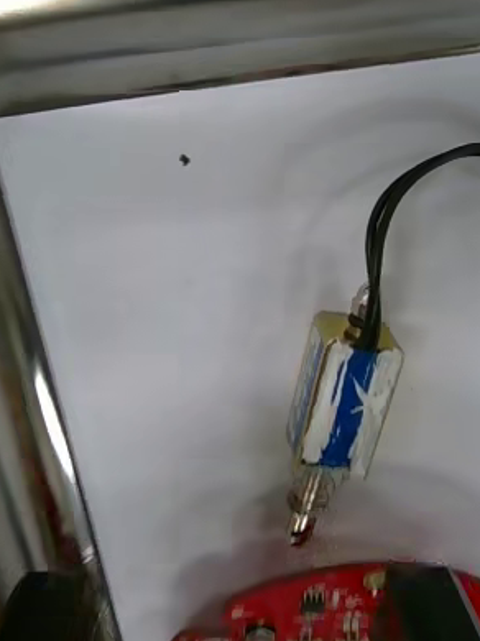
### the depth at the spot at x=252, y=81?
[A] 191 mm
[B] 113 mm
B

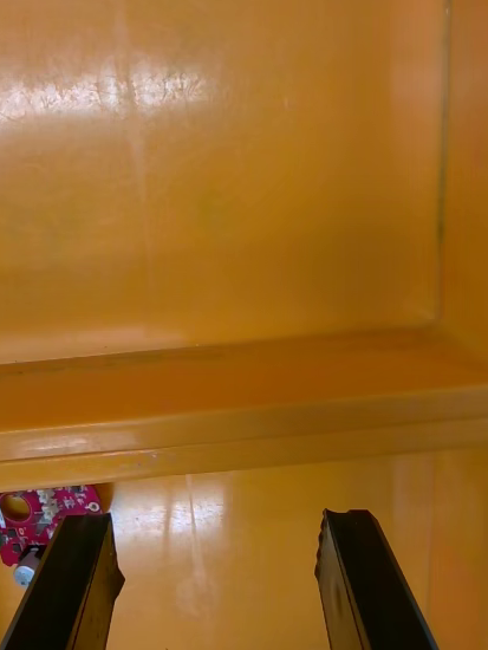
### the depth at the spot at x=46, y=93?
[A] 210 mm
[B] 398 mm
A

